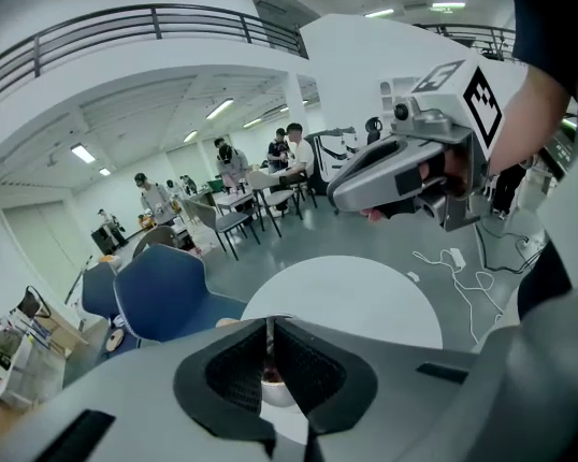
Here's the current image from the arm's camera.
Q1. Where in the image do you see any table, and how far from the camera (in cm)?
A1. 355,296, 46 centimeters

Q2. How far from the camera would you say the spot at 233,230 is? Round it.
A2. 284 centimeters

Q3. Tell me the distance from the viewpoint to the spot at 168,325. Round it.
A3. 60 centimeters

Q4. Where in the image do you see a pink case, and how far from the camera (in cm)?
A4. I don't see the pink case anywhere in the frame.

